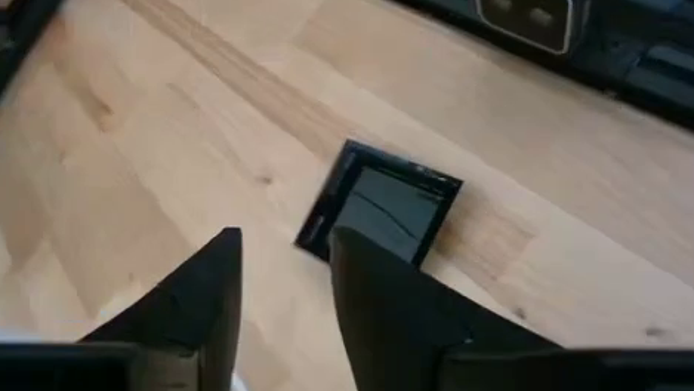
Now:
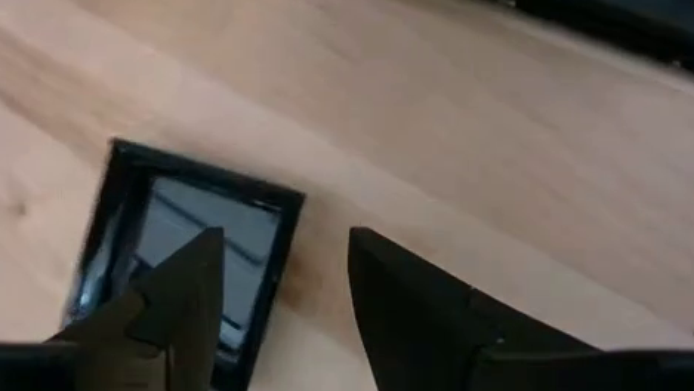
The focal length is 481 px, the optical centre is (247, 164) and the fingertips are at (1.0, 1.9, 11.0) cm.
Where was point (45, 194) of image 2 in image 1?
[286, 173]
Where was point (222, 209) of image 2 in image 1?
[405, 190]
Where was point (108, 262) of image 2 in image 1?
[326, 216]
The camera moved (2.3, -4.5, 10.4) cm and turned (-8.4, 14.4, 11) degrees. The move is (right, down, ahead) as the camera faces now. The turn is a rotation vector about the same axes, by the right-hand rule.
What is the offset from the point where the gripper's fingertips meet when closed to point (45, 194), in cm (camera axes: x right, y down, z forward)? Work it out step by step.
Match in image 1: (286, 173)
Lens distortion: small
Without the rotation = (286, 173) rotated by (8.4, -14.4, -11) degrees = (159, 106)
Shift in x = 159 − 45 = 114 px
Pixels from centre = 159 − 247 = -88 px
Depth = (focal length × move right − pixels from centre × move ahead) / shift = (481 × 2.3 − (-88) × 10.4) / 114 = (1106.3 − (-915.2)) / 114 = 2021.5 / 114 = 17.7 cm
Right of the camera = (x − centre x) × depth / focal length = (45 − 247) × 17.7 / 481 = -7.4 cm
Down from the camera = (y − centre y) × depth / focal length = (194 − 164) × 17.7 / 481 = 1.1 cm
Offset = (right, down, depth) − fingertips = (-7.4, 1.1, 17.7) − (1.0, 1.9, 11.0) = (-8.4, -0.8, 6.7) cm
Would the fingertips close on that exact spot? no
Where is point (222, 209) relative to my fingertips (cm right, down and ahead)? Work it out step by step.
Match in image 1: (405, 190)
Lens distortion: small
Without the rotation = (405, 190) rotated by (8.4, -14.4, -11) degrees = (275, 102)
Shift in y = 102 − 209 = -107 px
Pixels from centre = 102 − 164 = -62 px
Depth = (focal length × move down − pixels from centre × move ahead) / shift = (481 × (-4.5) − (-62) × 10.4) / (-107) = (-2164.5 − (-644.8)) / (-107) = -1519.7 / (-107) = 14.2 cm
Right of the camera = (x − centre x) × depth / focal length = (222 − 247) × 14.2 / 481 = -0.7 cm
Down from the camera = (y − centre y) × depth / focal length = (209 − 164) × 14.2 / 481 = 1.3 cm
Offset = (right, down, depth) − fingertips = (-0.7, 1.3, 14.2) − (1.0, 1.9, 11.0) = (-1.7, -0.6, 3.2) cm
Would the fingertips close on that exact spot? no
